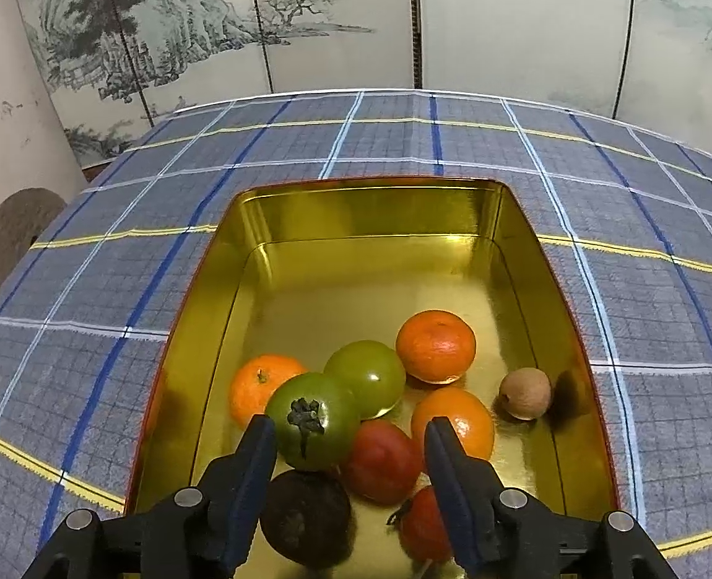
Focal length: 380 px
what's the real distance the surface at 553,322 to the surface at 332,453
I need it in centimetres. Return JSON. Answer: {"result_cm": 11.9}
dist the surface at 358,44 to the surface at 36,212 (centimetres)? Return JSON. Answer: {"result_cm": 132.9}
how far between the surface at 48,330 and the surface at 441,433
I need it in centimetres. Return JSON. Answer: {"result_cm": 30.9}
Could you figure out which of the surface at 332,453 and the surface at 48,330 is farther away? Return JSON. Answer: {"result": "surface at 48,330"}
I'm trying to figure out if the surface at 358,44 or the surface at 441,433 is closer to the camera. Which? Return JSON. Answer: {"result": "surface at 441,433"}
